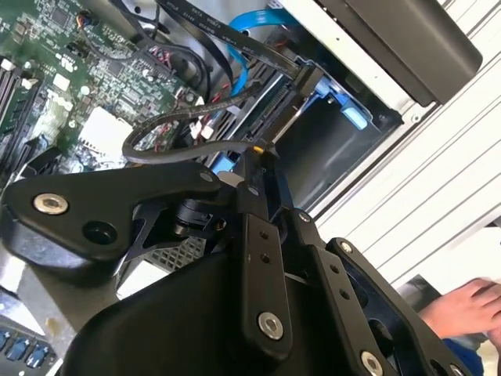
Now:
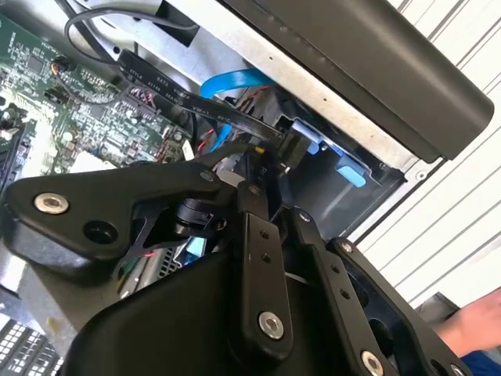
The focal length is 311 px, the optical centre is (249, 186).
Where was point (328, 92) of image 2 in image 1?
[340, 32]
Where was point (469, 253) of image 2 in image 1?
[454, 233]
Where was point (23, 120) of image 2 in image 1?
[42, 72]
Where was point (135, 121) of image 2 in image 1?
[150, 79]
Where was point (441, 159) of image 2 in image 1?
[434, 103]
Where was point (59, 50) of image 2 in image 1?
[83, 5]
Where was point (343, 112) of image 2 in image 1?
[352, 52]
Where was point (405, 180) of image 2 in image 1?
[402, 122]
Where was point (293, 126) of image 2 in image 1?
[307, 64]
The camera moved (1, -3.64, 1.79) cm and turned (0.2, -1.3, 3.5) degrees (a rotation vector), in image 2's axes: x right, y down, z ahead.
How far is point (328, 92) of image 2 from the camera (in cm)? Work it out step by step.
In image 1: (340, 32)
Lens distortion: small
Without the rotation = (340, 32) rotated by (-0.2, 1.3, -3.5) degrees = (338, 27)
Disparity in y = 27 - 92 = -65 px
Pixels from centre = 27 - 186 = -159 px
Depth = (focal length * move down - pixels from centre * move ahead) / disparity = (311 * (-3.64) - (-159) * 1.79) / (-65) = (-1132.04 - (-284.61)) / (-65) = -847.43 / (-65) = 13.0 cm
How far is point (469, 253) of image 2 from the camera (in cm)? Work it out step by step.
In image 1: (454, 233)
Lens distortion: small
Without the rotation = (454, 233) rotated by (-0.2, 1.3, -3.5) degrees = (467, 222)
Disparity in y = 222 - 253 = -31 px
Pixels from centre = 222 - 186 = 36 px
Depth = (focal length * move down - pixels from centre * move ahead) / disparity = (311 * (-3.64) - 36 * 1.79) / (-31) = (-1132.04 - 64.44) / (-31) = -1196.48 / (-31) = 38.6 cm
